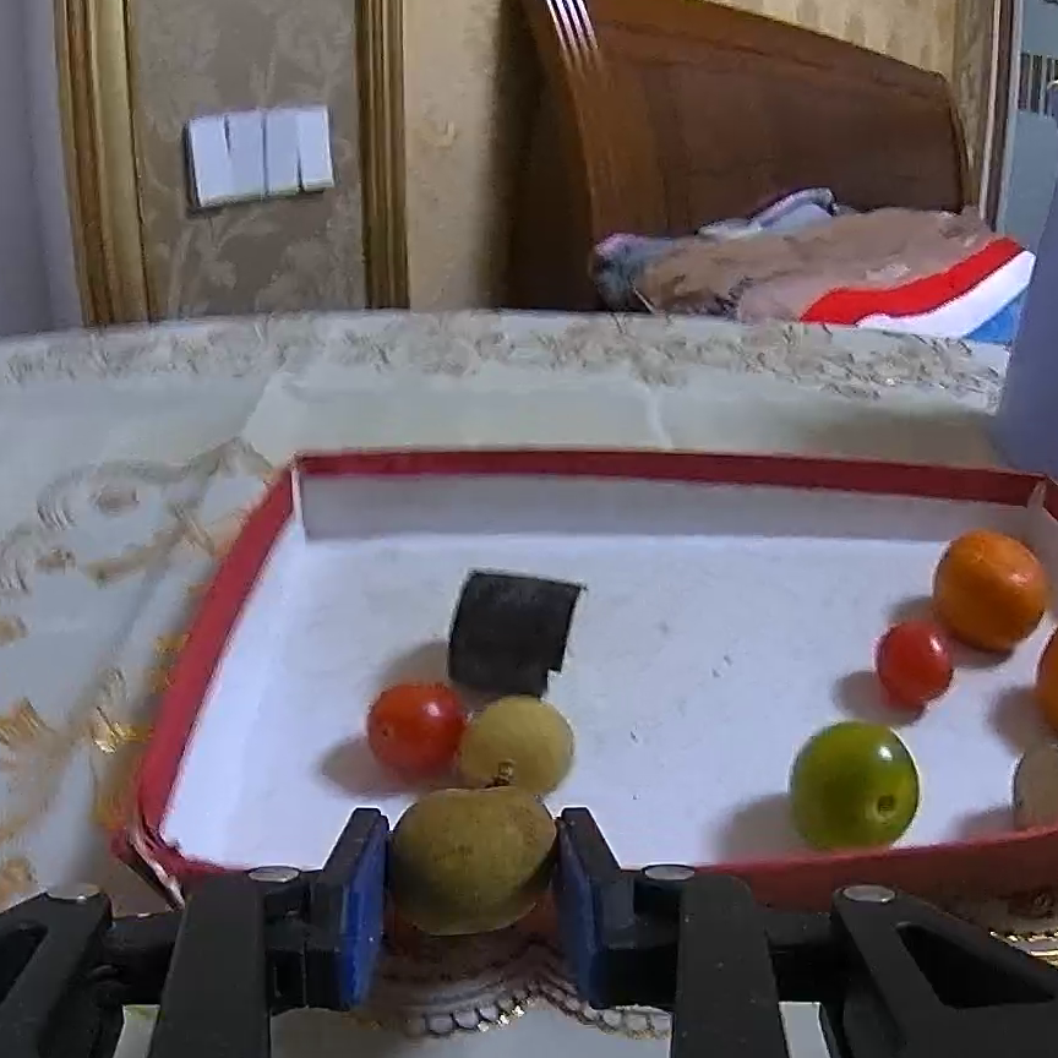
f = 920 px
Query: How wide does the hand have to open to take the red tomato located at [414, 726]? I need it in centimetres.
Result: 2.5 cm
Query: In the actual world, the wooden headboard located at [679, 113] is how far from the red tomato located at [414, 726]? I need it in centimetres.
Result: 131.4 cm
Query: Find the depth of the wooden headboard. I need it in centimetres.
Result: 122.9 cm
